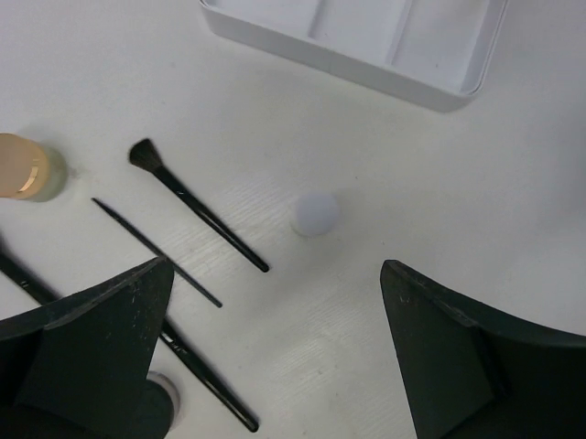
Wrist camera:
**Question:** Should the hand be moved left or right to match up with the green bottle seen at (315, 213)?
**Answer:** right

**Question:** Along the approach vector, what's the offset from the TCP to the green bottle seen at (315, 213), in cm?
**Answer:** 13.4

